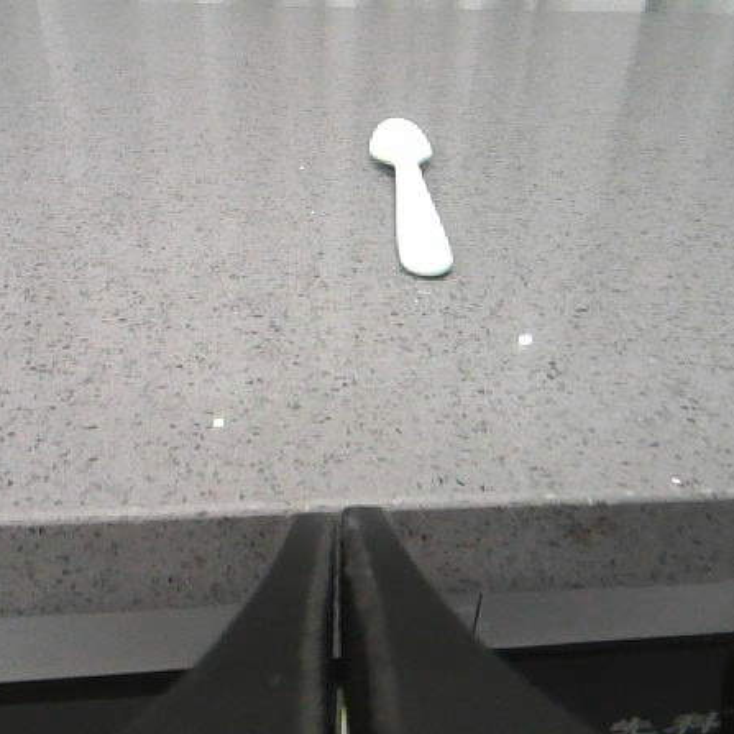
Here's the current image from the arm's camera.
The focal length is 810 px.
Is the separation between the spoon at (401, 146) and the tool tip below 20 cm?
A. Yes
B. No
B.
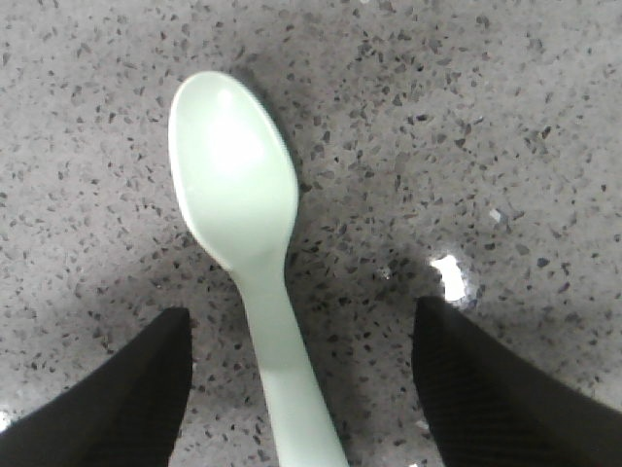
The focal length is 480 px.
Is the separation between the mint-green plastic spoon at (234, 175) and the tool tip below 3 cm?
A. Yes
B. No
B.
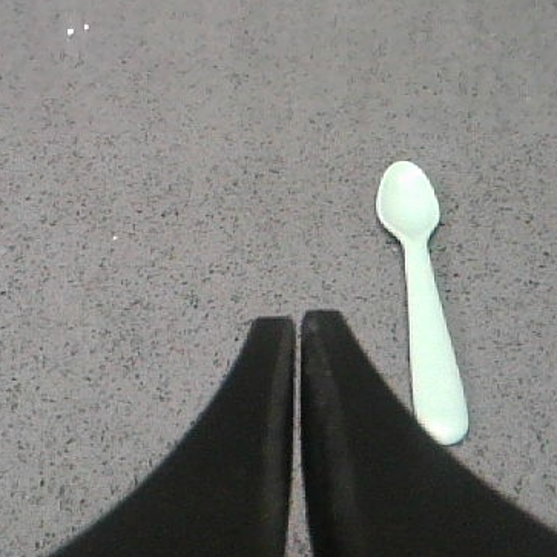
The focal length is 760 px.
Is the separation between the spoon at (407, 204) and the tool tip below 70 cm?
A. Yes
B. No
A.
